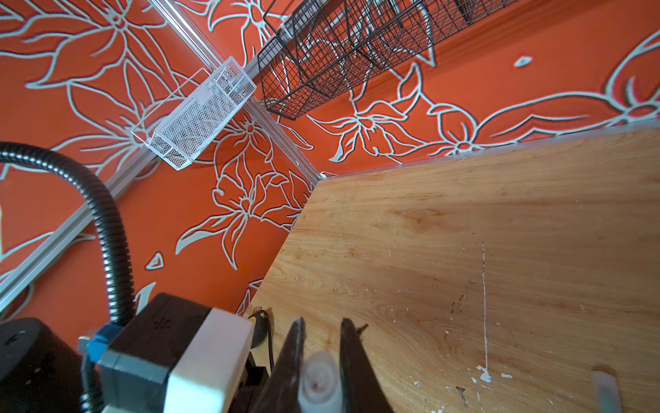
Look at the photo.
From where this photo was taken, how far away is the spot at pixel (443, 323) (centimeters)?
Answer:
33.3 cm
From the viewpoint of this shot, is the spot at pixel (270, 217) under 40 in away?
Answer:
yes
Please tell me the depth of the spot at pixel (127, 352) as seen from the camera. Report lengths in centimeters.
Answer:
7.9 cm
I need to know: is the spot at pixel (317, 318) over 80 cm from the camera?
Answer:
no
